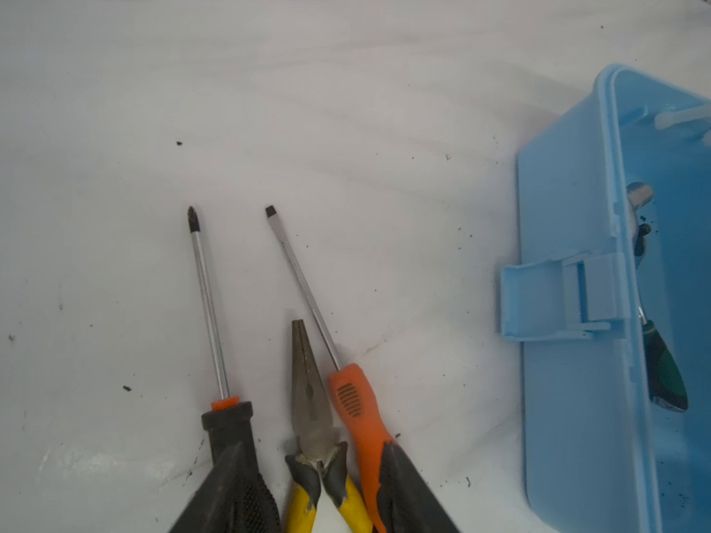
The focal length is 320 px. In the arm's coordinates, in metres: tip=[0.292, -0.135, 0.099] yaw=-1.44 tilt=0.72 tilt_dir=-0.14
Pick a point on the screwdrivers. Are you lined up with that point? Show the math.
Screwdrivers: at (209, 309)
Going straight down, the gripper lands at: (274, 417)
Error right in the picture ≈ -0.037 m
Error up in the picture ≈ 0.055 m
Picture right, in the arm's axes = (cos(yaw), sin(yaw)) = (cos(-1.44), sin(-1.44)) = (0.130, -0.991)
Picture up, in the arm's axes = (-sin(yaw), cos(yaw)) = (0.991, 0.130)
Move = error right · picture right + error up · picture up = -0.037 · (0.130, -0.991) + 0.055 · (0.991, 0.130) = (0.050, 0.044) m
New position = tip + move = (0.292, -0.135) + (0.050, 0.044) = (0.342, -0.091) m
Distance to move = √(0.050² + 0.044²) = 0.067 m
Lined up (within 0.02 m)? 0.067 ≥ 0.02, so no
